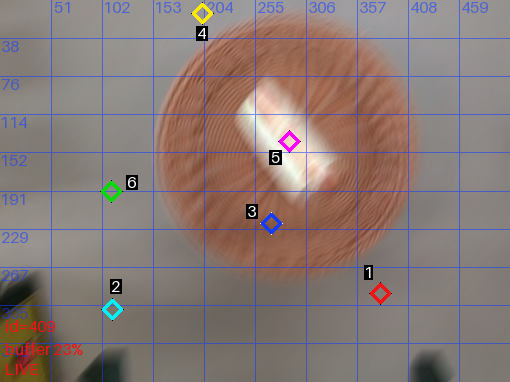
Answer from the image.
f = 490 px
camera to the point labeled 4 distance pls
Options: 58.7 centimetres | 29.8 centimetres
58.7 centimetres
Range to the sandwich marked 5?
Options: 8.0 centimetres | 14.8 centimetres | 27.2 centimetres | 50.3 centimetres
50.3 centimetres
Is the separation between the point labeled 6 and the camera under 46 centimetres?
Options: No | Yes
No
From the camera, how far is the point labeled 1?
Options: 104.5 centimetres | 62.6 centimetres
62.6 centimetres
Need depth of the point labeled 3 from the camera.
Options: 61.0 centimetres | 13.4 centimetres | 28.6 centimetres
61.0 centimetres
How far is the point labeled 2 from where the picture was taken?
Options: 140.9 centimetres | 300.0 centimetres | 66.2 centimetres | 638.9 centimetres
66.2 centimetres
